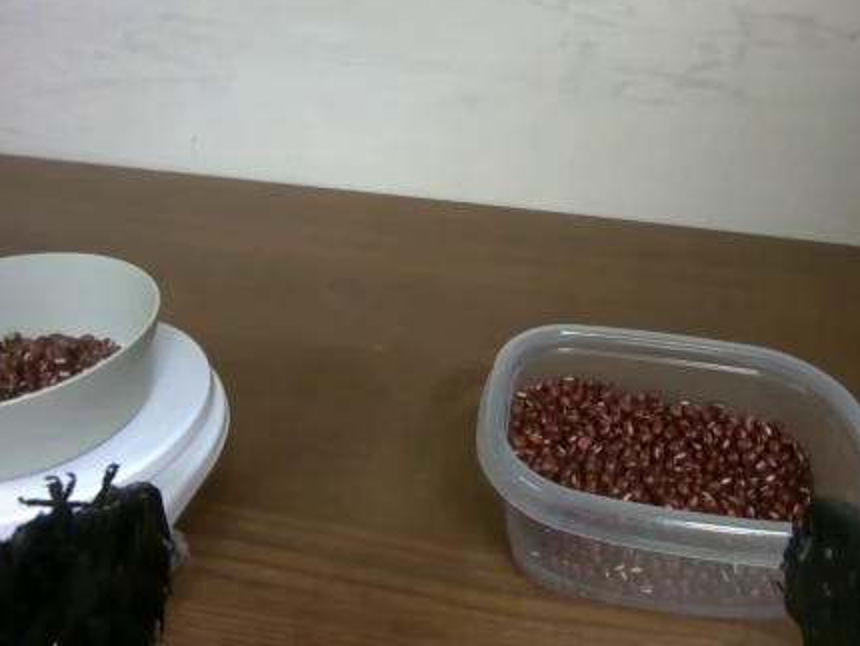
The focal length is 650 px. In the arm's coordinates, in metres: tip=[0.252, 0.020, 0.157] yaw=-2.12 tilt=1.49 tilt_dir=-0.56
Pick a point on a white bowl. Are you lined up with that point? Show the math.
White bowl: pixel (39, 295)
Spot straight below the gripper: below the picture
Offset right in the picture ≈ -0.216 m
Offset up in the picture ≈ 0.207 m
Picture right, in the arm's axes = (cos(yaw), sin(yaw)) = (cos(-2.12), sin(-2.12)) = (-0.522, -0.853)
Picture up, in the arm's axes = (-sin(yaw), cos(yaw)) = (0.853, -0.522)
Move = offset right × picture right + offset up × picture up = -0.216 × (-0.522, -0.853) + 0.207 × (0.853, -0.522) = (0.289, 0.076) m
Goal = tip + move = (0.252, 0.020) + (0.289, 0.076) = (0.541, 0.096) m
Length of the move = √(0.289² + 0.076²) = 0.299 m
Lined up (within 0.02 m)? 0.299 ≥ 0.02, so no
